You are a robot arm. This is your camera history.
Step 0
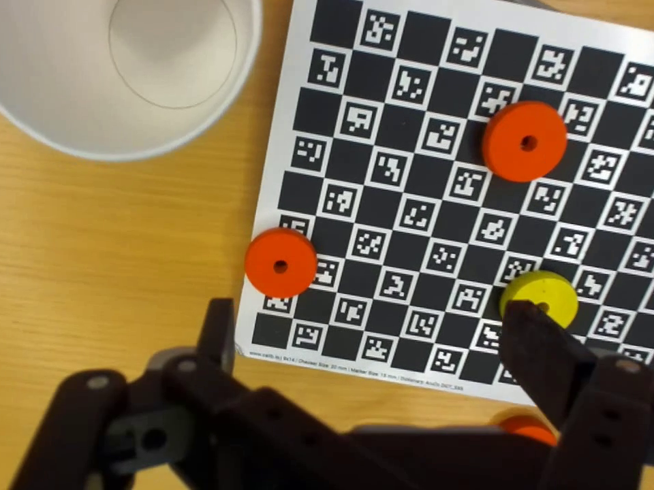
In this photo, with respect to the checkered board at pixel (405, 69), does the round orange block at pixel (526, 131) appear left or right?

right

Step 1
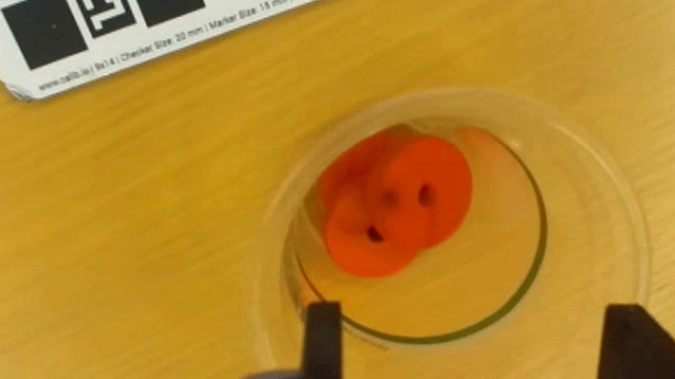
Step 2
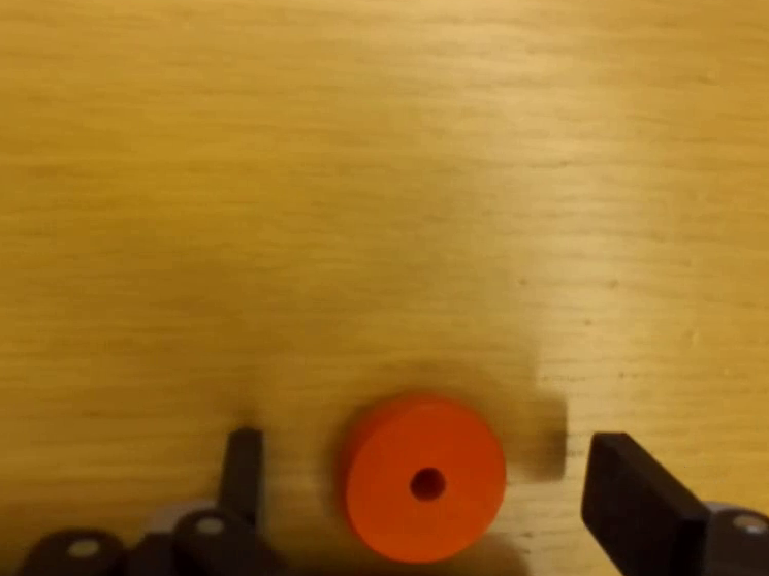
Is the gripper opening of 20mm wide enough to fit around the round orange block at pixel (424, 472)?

No

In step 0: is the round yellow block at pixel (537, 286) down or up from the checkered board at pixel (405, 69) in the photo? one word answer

down

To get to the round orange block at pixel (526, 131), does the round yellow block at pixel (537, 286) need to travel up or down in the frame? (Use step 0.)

up

